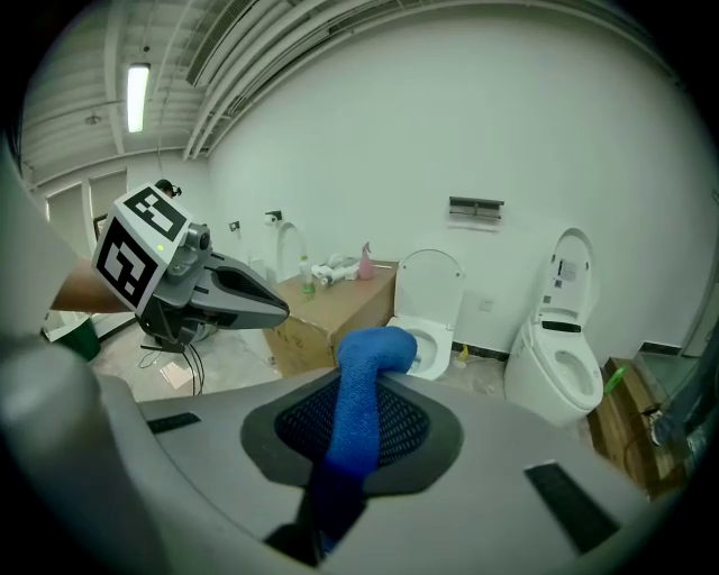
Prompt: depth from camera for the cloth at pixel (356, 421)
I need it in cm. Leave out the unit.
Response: 8.1

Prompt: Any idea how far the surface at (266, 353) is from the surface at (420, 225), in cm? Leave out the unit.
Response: 146.0

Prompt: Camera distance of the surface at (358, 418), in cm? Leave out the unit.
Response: 8.2

